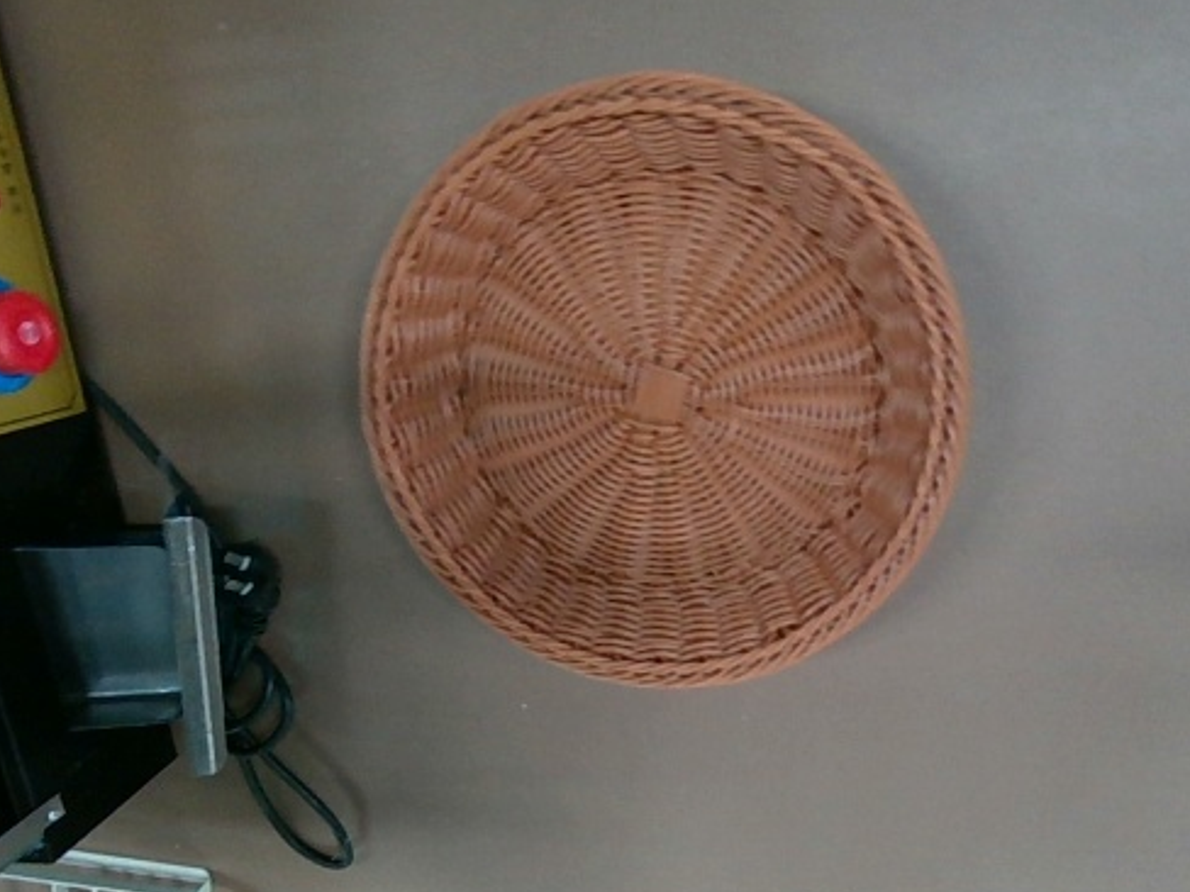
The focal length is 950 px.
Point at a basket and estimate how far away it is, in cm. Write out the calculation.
Location: (666, 354)
Edges: (664, 74), (664, 686)
Apparent size = 686 - 74 = 612 px
True size ≈ 29.2 cm
Distance from the camera = focal length · true size / apparent size = 950 · 29.2 / 612 = 45.3 cm
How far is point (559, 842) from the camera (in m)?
0.610
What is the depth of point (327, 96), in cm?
47.8
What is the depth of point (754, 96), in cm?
40.0
